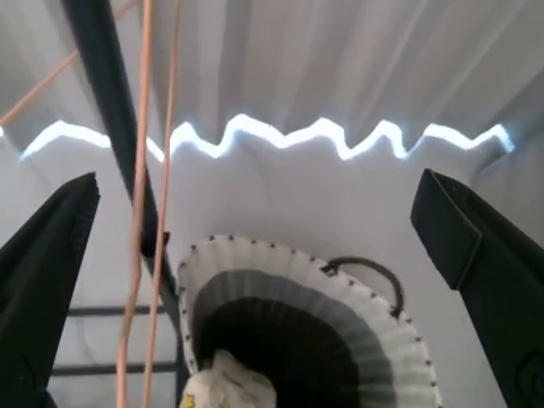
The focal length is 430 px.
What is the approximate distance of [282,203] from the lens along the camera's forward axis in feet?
4.24

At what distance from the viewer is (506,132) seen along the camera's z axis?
1.36 metres

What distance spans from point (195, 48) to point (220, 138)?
37.7 cm

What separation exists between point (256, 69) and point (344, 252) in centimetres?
57.2

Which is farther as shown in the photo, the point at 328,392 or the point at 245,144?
the point at 245,144

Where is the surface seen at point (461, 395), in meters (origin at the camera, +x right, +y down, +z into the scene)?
(0.475, 0.484, 1.139)

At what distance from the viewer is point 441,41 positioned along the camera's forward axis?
40.01 inches

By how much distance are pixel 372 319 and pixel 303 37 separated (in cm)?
62.4

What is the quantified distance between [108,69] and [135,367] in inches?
38.83

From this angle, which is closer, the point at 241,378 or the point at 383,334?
the point at 241,378

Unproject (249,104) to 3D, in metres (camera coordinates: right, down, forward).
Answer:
(-0.067, -0.289, 1.235)

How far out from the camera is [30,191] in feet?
3.87

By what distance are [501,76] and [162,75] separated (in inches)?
33.92

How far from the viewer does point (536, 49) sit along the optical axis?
105.9cm

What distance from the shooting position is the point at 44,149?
4.056 ft

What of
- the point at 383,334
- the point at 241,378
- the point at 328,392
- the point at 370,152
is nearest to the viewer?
the point at 241,378

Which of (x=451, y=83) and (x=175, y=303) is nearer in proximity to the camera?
(x=175, y=303)

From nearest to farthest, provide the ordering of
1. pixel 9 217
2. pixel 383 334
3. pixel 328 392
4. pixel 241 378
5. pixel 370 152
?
1. pixel 241 378
2. pixel 383 334
3. pixel 328 392
4. pixel 9 217
5. pixel 370 152

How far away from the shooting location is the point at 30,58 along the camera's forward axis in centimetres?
96.4

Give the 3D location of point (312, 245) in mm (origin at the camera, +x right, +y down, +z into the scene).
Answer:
(115, 119, 1260)

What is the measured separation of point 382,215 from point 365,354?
51.4 centimetres

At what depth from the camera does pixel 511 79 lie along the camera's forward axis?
45.62 inches

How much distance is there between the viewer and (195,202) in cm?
125.3
